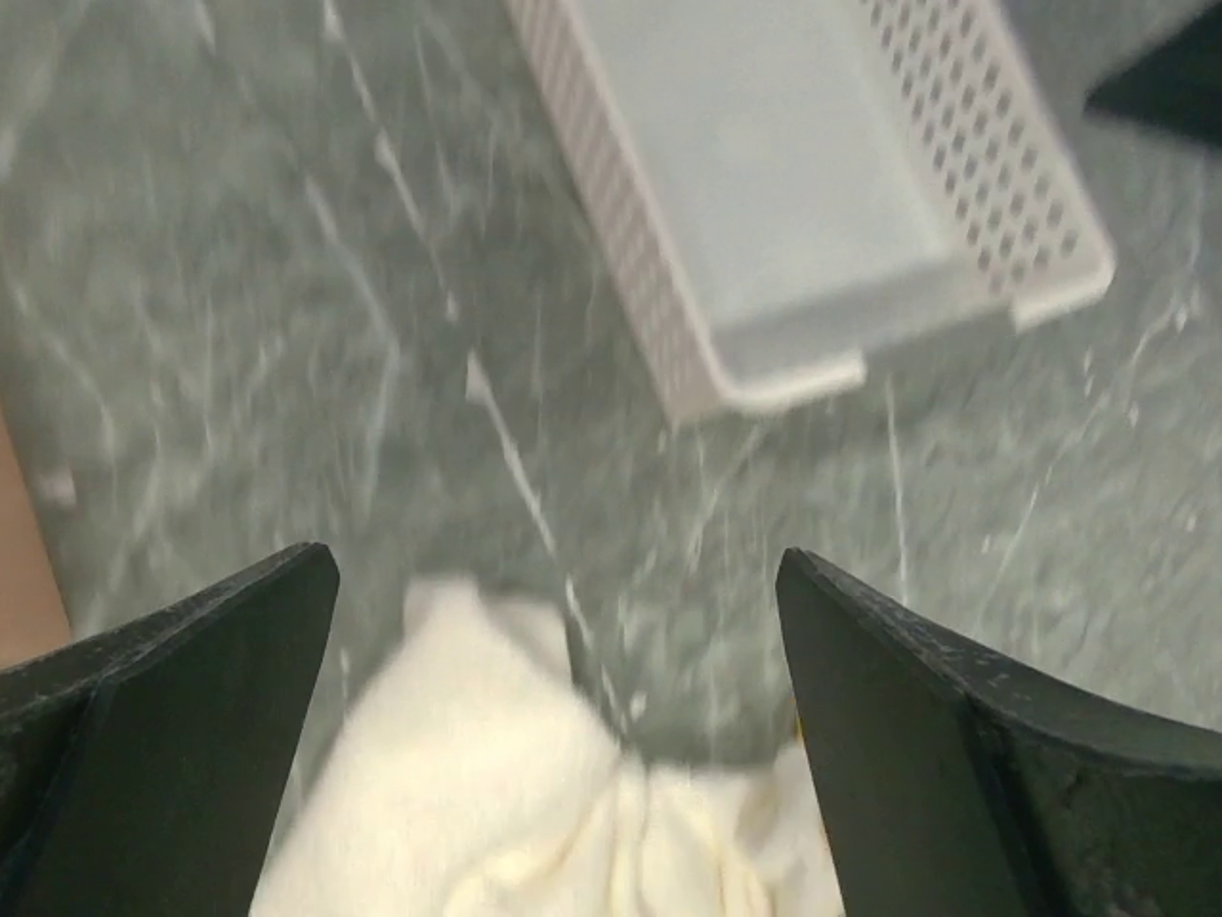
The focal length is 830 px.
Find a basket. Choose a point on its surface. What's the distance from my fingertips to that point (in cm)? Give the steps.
Where the fingertips would meet: pixel (551, 561), depth ≈ 14.9 cm
Basket: pixel (839, 205), depth ≈ 44.4 cm
Forward = object depth - fingertip depth = 44.4 - 14.9 = 29.5 cm
Right of the fingertips ≈ 14.3 cm
Down from the fingertips ≈ -15.7 cm
Distance = √(forward² + right² + down²) = √(29.5² + 14.3² + (-15.7)²) = 36.3 cm
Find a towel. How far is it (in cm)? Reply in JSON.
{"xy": [484, 812], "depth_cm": 29.5}
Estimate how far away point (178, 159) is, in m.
0.373
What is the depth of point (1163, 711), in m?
0.426
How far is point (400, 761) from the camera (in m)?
0.301
